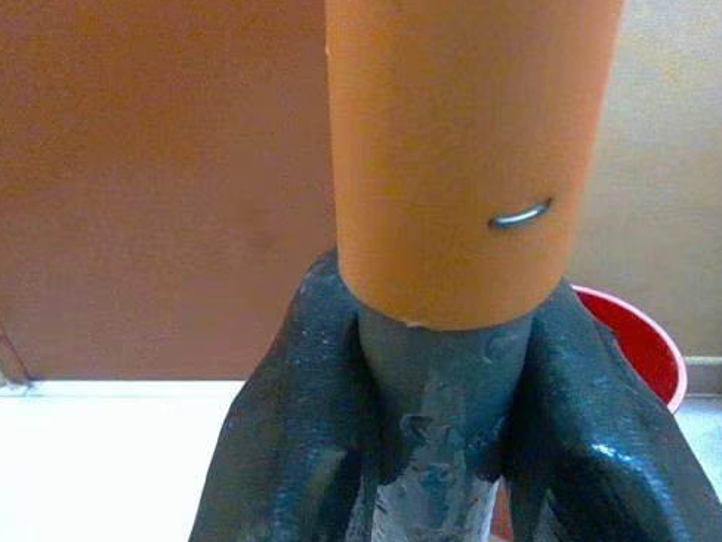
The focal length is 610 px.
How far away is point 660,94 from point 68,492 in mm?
1045

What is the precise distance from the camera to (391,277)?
58 millimetres

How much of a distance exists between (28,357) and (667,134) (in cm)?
116.8

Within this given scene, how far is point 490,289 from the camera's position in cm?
5.7

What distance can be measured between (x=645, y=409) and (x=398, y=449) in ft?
0.094

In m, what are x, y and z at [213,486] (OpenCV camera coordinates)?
(-0.015, 0.022, 0.062)

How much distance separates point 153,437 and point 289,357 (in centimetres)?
101.2

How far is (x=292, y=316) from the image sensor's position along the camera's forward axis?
0.076m

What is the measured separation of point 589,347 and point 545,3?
0.036 m

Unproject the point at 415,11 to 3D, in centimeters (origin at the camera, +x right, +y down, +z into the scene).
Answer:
(0.5, -2.4, 5.4)

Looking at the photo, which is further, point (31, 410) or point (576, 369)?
point (31, 410)

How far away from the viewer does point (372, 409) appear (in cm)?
7.0

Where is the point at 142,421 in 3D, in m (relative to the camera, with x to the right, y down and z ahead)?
(-0.363, 0.250, 1.022)

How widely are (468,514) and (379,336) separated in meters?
0.036

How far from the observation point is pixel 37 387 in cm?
113.4

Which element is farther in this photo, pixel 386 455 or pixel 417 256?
pixel 386 455

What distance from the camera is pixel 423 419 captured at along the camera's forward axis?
69 millimetres

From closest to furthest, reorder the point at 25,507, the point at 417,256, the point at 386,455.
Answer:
the point at 417,256, the point at 386,455, the point at 25,507

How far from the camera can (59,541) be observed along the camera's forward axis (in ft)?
2.987

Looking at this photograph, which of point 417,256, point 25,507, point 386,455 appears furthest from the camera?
point 25,507

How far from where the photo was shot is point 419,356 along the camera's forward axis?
0.205 feet

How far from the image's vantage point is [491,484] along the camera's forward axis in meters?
0.082
